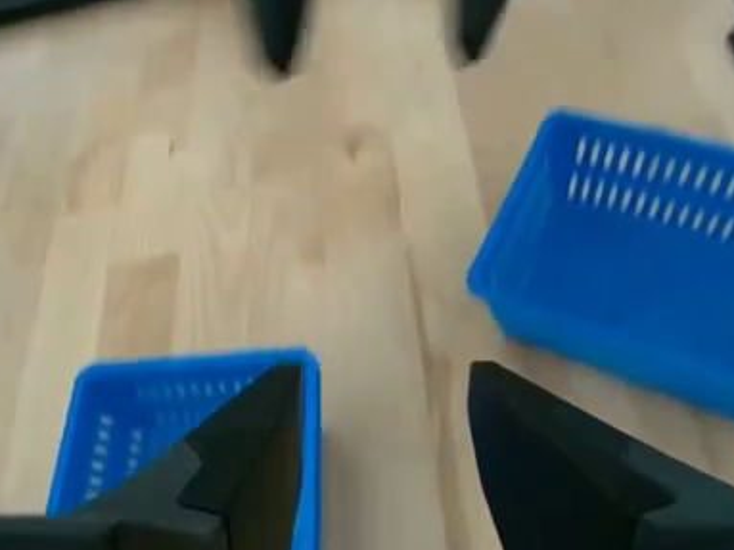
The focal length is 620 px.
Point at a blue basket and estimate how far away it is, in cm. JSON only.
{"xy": [690, 261], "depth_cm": 31.0}
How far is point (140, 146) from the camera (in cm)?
44.2
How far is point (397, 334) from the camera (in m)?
0.328
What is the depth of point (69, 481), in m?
0.262
